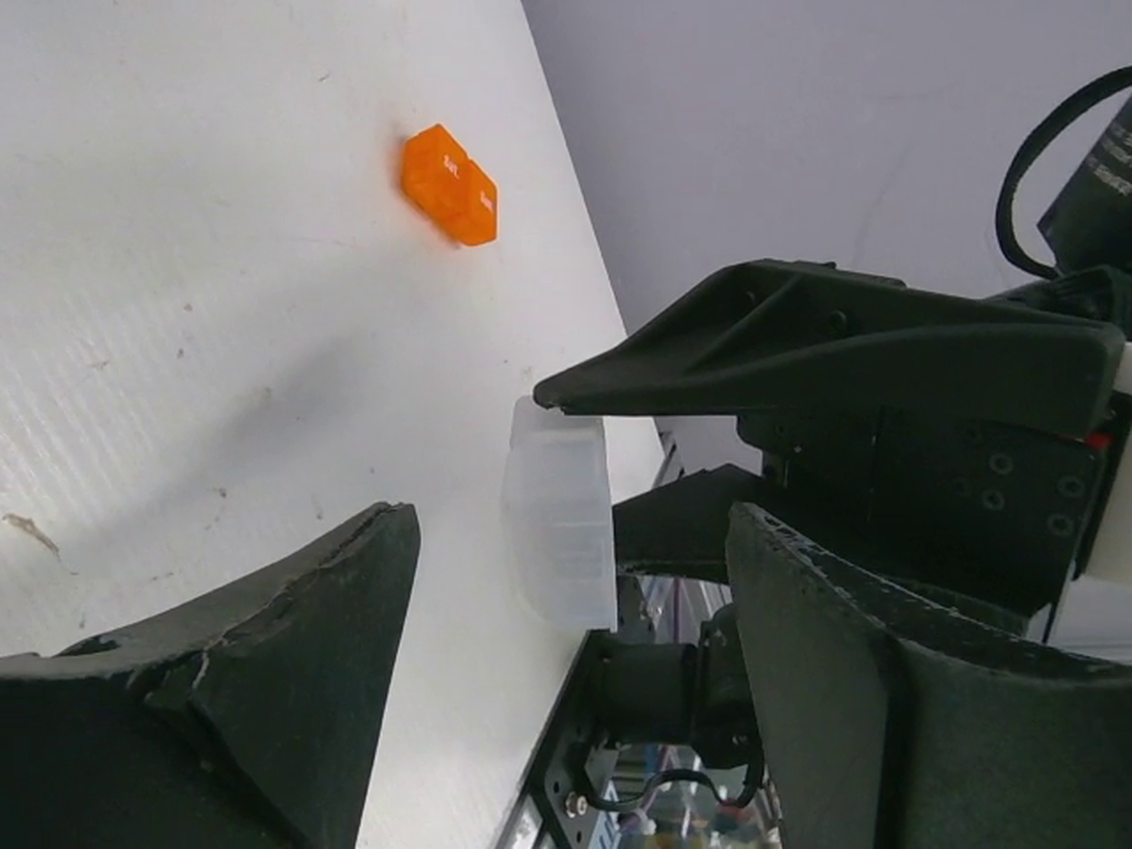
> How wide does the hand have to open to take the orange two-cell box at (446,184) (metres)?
0.037 m.
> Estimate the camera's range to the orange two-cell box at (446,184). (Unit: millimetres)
350 mm.
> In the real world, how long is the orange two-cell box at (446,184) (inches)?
2.5 in.
